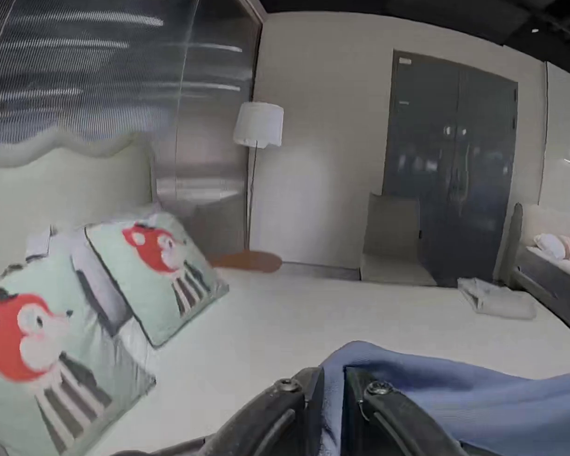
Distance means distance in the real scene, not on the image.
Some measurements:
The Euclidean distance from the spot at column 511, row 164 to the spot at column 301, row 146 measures 2.27 m.
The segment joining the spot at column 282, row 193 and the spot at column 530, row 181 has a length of 2.76 m.
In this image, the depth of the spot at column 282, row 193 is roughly 2.67 m.
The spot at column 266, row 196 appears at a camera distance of 2.70 m.
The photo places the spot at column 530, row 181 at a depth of 2.04 m.
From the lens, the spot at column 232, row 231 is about 2.49 m away.
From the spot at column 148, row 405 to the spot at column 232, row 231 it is 2.07 m.
